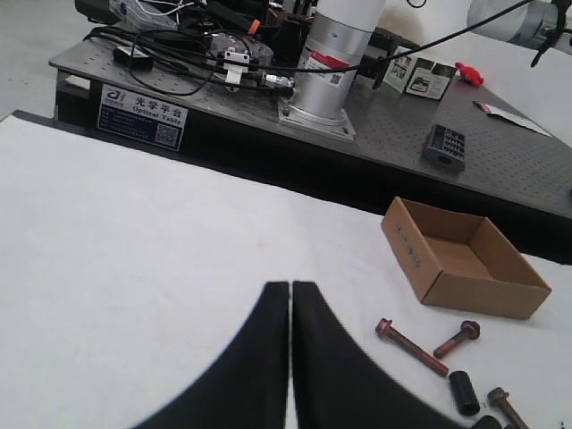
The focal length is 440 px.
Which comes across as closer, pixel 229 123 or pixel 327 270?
pixel 327 270

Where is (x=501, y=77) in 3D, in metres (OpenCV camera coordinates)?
(0.794, -0.436, 1.644)

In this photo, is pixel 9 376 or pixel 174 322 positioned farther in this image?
pixel 174 322

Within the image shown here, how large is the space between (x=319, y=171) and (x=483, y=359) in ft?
1.11

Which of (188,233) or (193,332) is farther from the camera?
(188,233)

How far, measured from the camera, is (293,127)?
2.195 feet

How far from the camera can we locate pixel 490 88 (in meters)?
1.68

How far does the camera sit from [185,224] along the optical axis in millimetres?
475

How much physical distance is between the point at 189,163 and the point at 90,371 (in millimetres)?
334

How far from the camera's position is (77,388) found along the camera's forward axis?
0.963ft

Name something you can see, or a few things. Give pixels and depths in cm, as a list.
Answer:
- bolts [411,347]: 41.8 cm
- box [462,261]: 60.1 cm

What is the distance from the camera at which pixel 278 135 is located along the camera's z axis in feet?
2.11

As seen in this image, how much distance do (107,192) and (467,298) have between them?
0.41 metres

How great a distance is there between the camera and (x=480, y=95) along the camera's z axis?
1.53 meters

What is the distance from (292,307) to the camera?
103 mm

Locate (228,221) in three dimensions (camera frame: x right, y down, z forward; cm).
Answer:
(-6.7, 3.0, 50.7)

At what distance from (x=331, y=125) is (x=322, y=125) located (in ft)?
0.06

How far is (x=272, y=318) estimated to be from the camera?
3.70 inches
